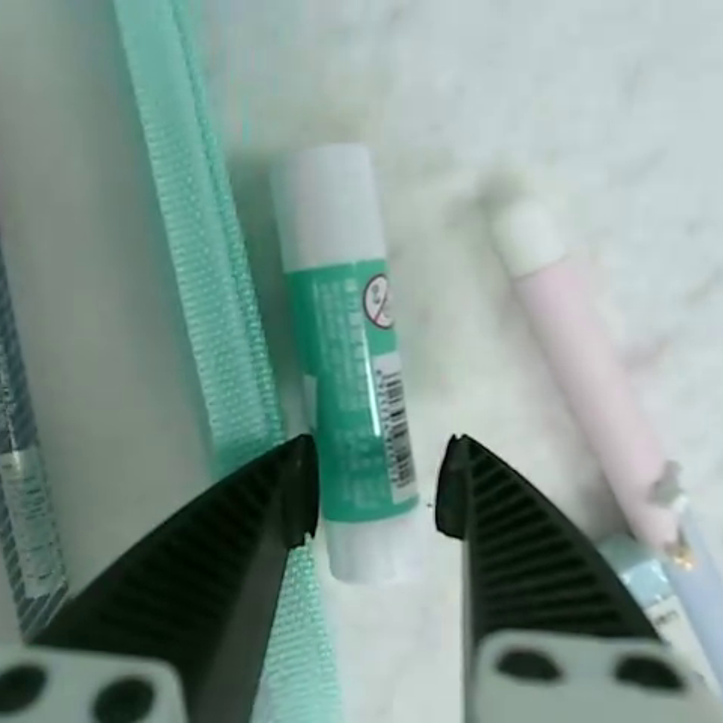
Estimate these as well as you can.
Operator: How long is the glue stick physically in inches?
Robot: Along its longest axis, the glue stick measures 3.5 inches.
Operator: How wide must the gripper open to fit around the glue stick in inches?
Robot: The real width of the glue stick is roughly 0.8 inches.
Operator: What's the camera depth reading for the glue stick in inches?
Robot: The camera depth at the glue stick is 5.4 inches.
